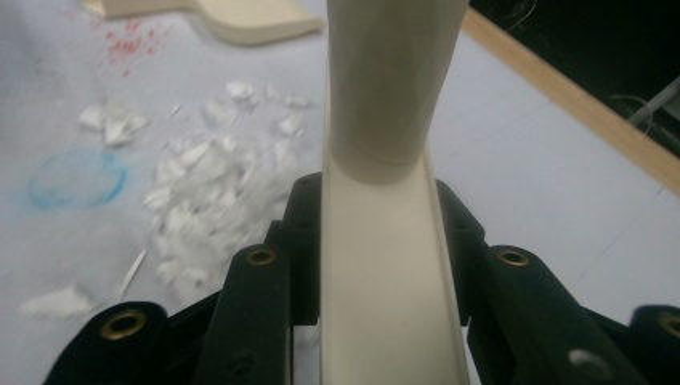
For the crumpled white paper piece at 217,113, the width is 2.5 cm.
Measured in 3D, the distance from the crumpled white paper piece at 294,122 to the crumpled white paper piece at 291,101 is 2.3 cm.
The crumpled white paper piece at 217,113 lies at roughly 25.1 cm from the camera.
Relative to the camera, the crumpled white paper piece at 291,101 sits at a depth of 27.3 cm.
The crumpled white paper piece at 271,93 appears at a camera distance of 27.4 cm.
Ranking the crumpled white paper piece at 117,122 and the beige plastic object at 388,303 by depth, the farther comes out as the crumpled white paper piece.
